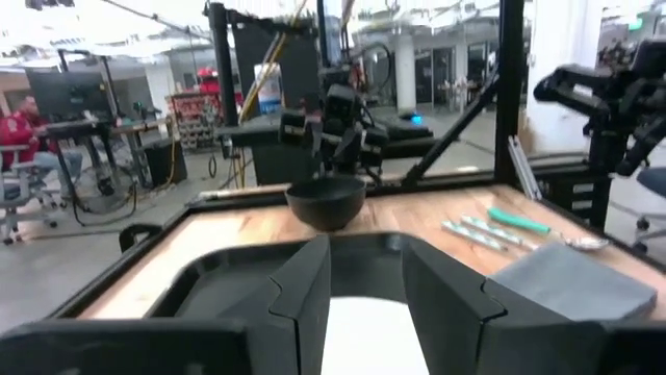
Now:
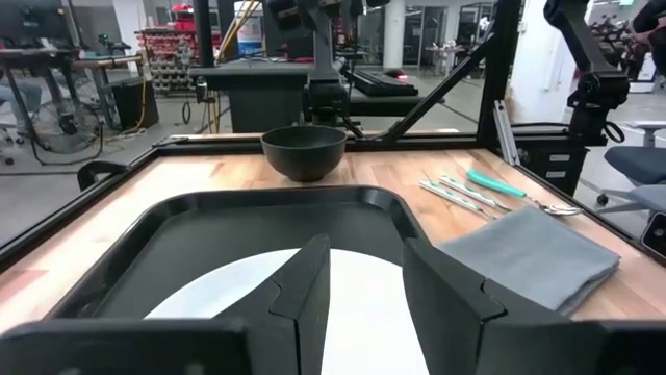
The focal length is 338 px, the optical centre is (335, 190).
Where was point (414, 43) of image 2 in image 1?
[426, 83]
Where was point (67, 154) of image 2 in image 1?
[104, 214]
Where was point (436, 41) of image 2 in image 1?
[447, 78]
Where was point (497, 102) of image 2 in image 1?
[511, 138]
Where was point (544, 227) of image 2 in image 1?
[572, 263]
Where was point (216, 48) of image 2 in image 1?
[239, 105]
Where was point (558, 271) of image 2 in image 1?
[590, 309]
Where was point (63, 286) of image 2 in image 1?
hidden
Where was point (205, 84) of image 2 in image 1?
[230, 142]
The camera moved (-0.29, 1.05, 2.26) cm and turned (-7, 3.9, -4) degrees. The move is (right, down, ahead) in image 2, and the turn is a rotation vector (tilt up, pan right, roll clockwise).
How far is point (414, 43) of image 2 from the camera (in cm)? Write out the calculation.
In image 1: (426, 83)
Lens distortion: small
With the camera's turn undone = (426, 83) rotated by (7, -3.9, 4) degrees = (414, 44)
Shift in y = 44 − 43 = 1 px, too small to triangulate
Estimated depth ≈ 450.0 cm
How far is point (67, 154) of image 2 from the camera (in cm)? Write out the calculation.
In image 1: (104, 214)
Lens distortion: small
With the camera's turn undone = (104, 214) rotated by (7, -3.9, 4) degrees = (68, 155)
Shift in x = 68 − 67 = 1 px, too small to triangulate
Estimated depth ≈ 323.0 cm
